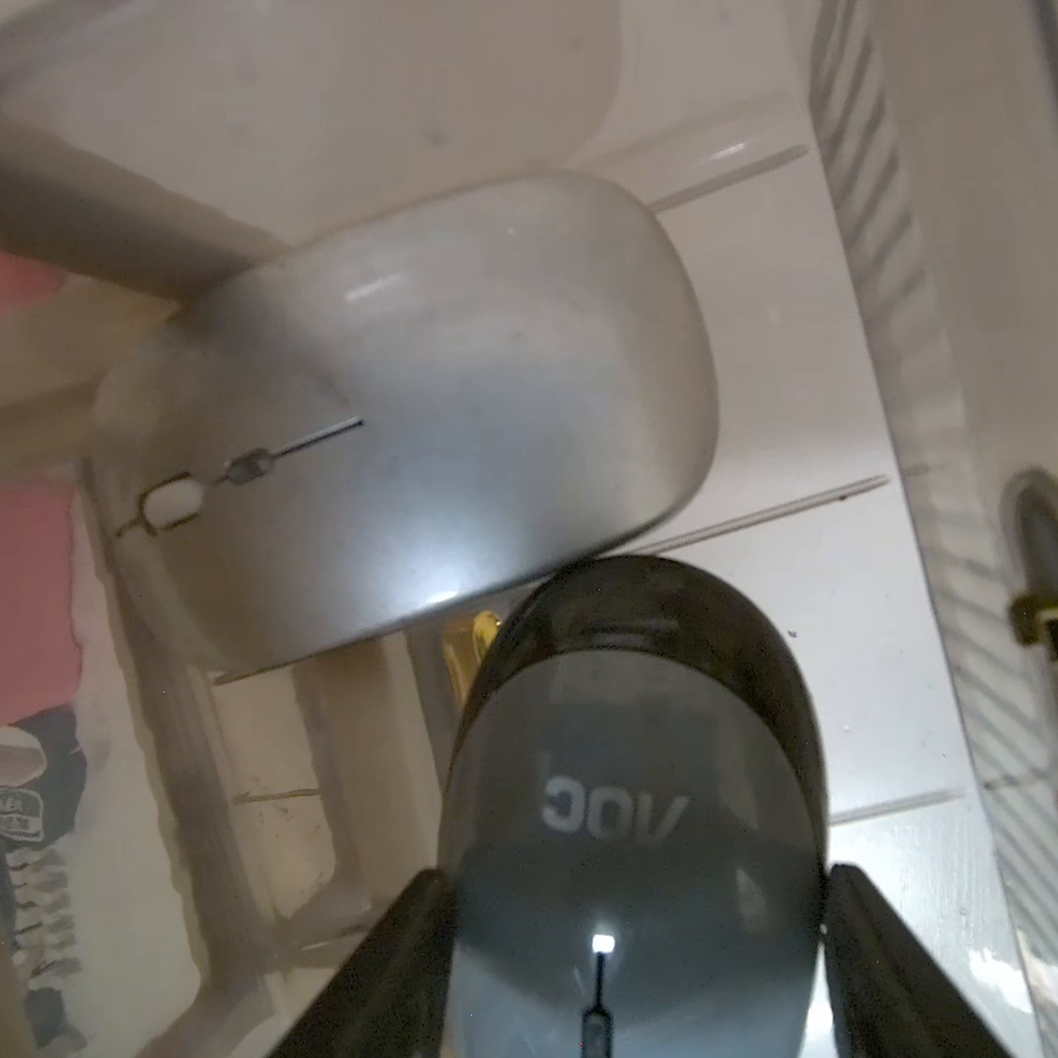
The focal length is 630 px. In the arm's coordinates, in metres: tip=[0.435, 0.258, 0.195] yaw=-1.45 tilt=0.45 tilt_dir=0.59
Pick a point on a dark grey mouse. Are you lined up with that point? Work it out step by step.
Dark grey mouse: at (634, 836)
Spot straight below the gripper: (628, 912)
Gap right in the picture ≈ 0.002 m
Gap up in the picture ≈ 0.016 m
Picture right, in the arm's axes = (cos(yaw), sin(yaw)) = (cos(-1.45), sin(-1.45)) = (0.121, -0.993)
Picture up, in the arm's axes = (-sin(yaw), cos(yaw)) = (0.993, 0.121)
Move = gap right × picture right + gap up × picture up = 0.002 × (0.121, -0.993) + 0.016 × (0.993, 0.121) = (0.016, 0.000) m
Goal = tip + move = (0.435, 0.258) + (0.016, 0.000) = (0.451, 0.258) m
Length of the move = √(0.016² + 0.000²) = 0.016 m
Lined up (within 0.02 m)? 0.016 < 0.02, so yes
